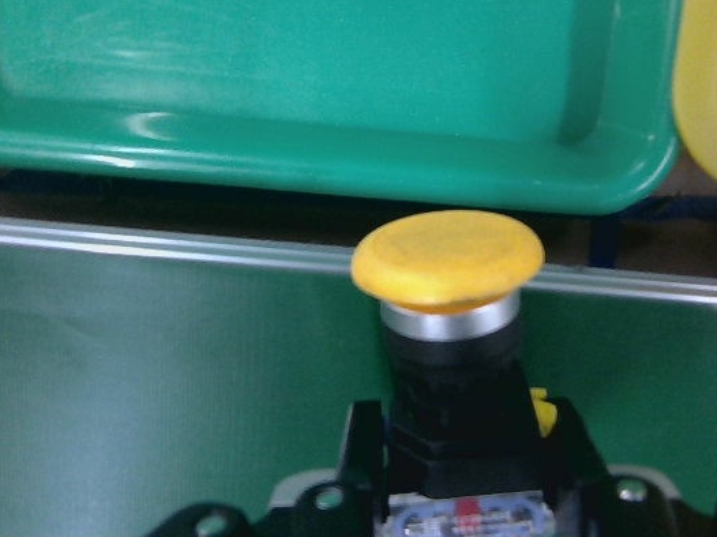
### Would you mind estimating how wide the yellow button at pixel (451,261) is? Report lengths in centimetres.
4.1

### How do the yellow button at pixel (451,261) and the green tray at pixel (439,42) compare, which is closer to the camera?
yellow button

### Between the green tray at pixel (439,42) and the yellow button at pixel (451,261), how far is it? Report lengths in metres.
0.111

